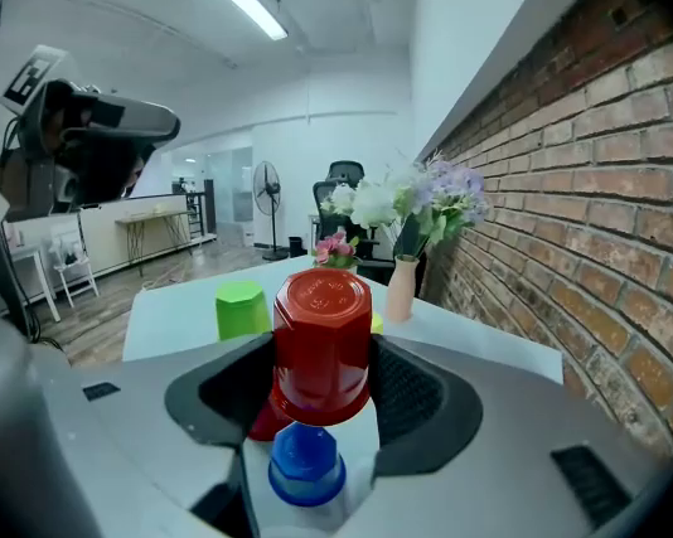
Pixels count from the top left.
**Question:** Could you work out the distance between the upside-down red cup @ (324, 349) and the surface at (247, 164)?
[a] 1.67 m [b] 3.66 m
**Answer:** b

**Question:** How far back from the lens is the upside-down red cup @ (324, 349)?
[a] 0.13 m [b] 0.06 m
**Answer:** b

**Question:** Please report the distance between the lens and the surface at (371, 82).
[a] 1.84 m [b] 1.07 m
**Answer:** a

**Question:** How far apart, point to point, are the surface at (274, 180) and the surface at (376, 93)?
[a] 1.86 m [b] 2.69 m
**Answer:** a

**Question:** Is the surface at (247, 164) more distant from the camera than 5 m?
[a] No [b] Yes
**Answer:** a

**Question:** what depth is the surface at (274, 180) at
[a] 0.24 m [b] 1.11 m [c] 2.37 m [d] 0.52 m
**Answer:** c

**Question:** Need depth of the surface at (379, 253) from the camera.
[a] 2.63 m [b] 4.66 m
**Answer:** a

